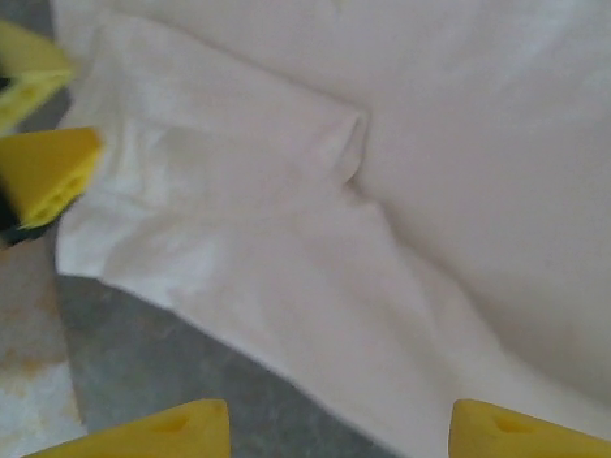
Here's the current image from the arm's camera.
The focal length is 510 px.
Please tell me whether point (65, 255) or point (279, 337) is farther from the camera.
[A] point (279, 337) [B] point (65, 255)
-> B
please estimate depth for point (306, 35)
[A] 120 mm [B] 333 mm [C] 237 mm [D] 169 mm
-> C
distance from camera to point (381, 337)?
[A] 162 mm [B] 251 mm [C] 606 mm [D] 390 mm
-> B
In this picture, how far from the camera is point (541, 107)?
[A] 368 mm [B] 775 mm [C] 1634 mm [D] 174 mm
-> D
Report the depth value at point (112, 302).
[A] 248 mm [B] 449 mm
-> B
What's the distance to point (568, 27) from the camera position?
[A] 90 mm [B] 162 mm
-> B
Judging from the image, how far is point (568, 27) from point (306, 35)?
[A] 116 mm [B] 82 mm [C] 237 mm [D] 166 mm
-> A
